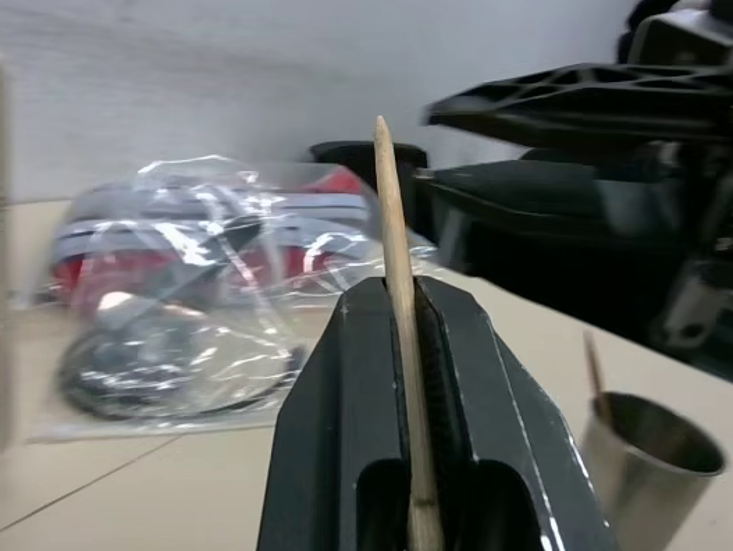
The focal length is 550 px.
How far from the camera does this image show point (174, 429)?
0.311m

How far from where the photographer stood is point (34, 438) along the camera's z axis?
0.278 meters

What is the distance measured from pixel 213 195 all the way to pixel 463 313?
38.3cm

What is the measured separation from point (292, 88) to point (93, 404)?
600 mm

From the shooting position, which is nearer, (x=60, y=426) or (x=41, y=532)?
(x=41, y=532)

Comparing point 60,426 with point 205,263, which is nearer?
point 60,426

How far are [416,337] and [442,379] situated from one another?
0.048ft

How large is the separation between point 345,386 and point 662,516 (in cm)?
27.2

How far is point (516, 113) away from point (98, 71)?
1.828 ft

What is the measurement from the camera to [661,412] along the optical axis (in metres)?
0.298

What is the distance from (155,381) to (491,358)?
298mm

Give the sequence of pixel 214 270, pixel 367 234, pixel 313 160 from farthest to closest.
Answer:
1. pixel 313 160
2. pixel 367 234
3. pixel 214 270

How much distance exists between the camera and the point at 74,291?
0.404m

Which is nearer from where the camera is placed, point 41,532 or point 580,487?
point 580,487

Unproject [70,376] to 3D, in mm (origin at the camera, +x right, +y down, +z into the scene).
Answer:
(-179, 61, 327)

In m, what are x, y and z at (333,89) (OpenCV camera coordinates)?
(-0.053, -0.289, 0.839)

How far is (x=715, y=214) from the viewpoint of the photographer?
0.146m

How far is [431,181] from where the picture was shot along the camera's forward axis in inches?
5.86

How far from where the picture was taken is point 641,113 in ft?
0.431

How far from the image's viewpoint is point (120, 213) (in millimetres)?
424

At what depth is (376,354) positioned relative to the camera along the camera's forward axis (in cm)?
7.0

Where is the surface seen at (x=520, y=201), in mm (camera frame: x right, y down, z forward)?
(39, -19, 141)

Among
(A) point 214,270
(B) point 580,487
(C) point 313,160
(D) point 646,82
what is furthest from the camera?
(C) point 313,160
